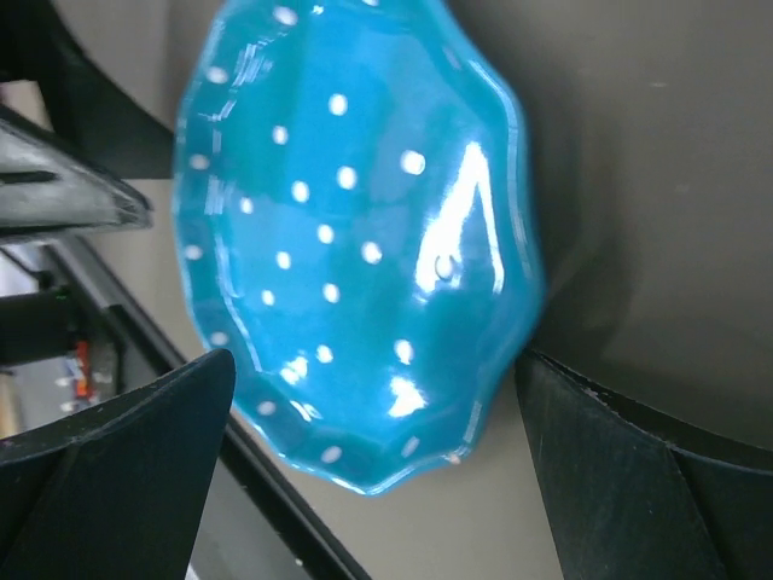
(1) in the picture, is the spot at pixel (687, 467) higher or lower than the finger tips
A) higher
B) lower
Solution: B
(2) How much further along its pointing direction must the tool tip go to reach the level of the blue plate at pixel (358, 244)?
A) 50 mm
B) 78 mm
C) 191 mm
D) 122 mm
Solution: A
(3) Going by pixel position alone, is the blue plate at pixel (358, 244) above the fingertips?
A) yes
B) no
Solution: A
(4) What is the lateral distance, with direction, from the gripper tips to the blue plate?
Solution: 7 mm to the left.
